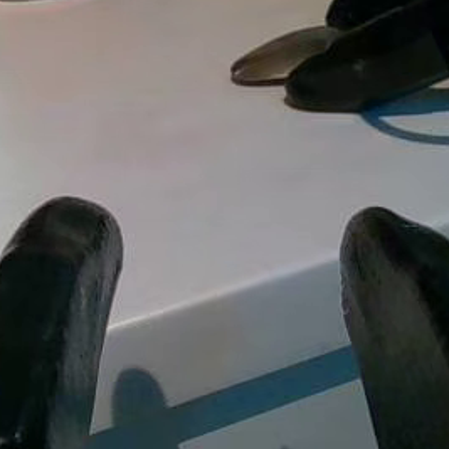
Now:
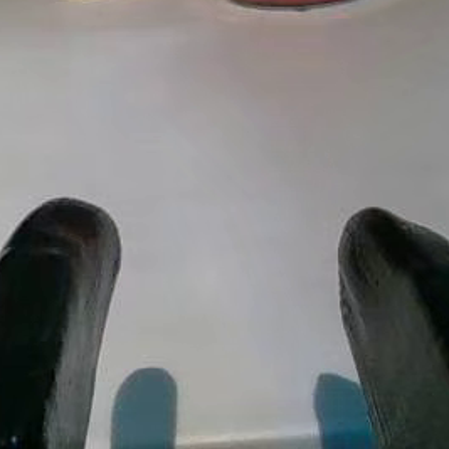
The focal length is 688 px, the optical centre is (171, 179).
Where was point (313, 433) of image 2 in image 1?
hidden
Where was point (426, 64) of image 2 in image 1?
[157, 29]
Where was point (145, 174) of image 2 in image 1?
out of view
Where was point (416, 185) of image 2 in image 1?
[132, 133]
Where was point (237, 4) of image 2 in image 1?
out of view
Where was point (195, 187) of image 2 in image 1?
out of view
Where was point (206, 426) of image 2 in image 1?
out of view
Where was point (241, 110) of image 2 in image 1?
out of view
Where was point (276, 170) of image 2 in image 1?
[12, 142]
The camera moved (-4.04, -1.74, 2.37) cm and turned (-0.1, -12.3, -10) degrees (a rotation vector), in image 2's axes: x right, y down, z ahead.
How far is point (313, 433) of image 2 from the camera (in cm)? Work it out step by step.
Match in image 1: hidden, so can't triangulate
Estimated depth ≈ 15.7 cm
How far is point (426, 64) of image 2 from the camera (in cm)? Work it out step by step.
Match in image 1: (157, 29)
Lens distortion: small
Corrected for the turn = (157, 29) rotated by (0.1, 12.3, 10) degrees = (333, 37)
Shift in x = 333 - 426 = -93 px
Pixels from centre = 333 - 171 = 162 px
Depth = (focal length · move right - pixels from centre · move ahead) / shift = (688 · (-4.04) - 162 · 2.37) / (-93) = (-2779.52 - 383.94) / (-93) = -3163.46 / (-93) = 34.0 cm
